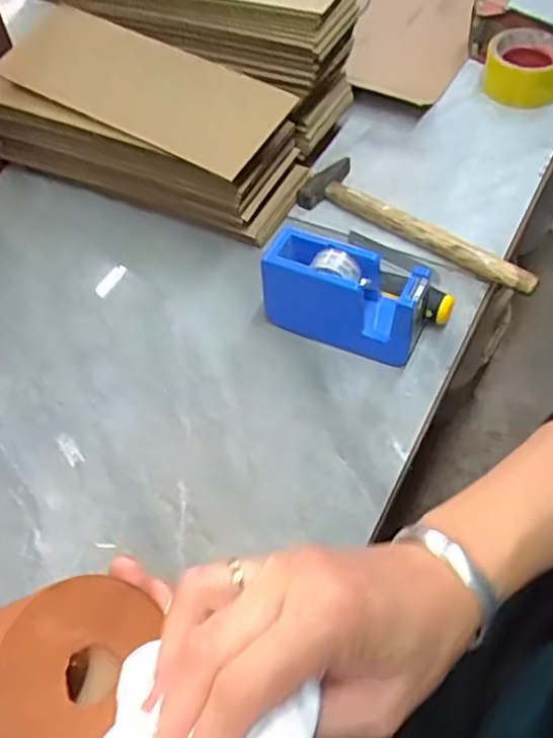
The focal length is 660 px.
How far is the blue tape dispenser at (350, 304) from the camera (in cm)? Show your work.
Edges: (260, 260), (435, 319)
True span across the view ≈ 15.1 cm
Apparent span = √((435 - 260)² + (319 - 260)²) = 185 px
Depth = focal length · true span / apparent span = 660 · 15.1 / 185 = 53.9 cm
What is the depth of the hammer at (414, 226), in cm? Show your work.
Edges: (301, 186), (538, 281)
True span across the view ≈ 24.2 cm
Apparent span = √((538 - 301)² + (281 - 186)²) = 255 px
Depth = focal length · true span / apparent span = 660 · 24.2 / 255 = 62.6 cm
